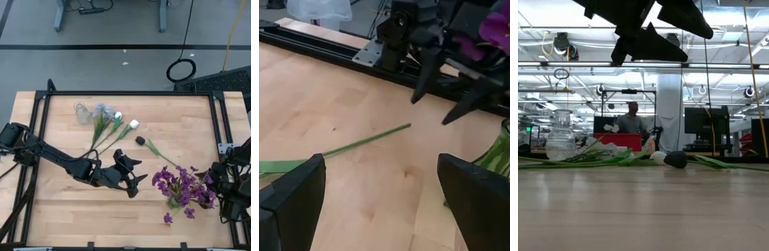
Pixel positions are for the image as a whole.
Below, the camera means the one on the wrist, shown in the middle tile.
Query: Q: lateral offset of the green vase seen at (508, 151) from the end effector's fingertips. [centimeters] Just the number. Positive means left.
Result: -12.7
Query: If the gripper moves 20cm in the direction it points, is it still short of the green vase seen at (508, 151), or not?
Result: no
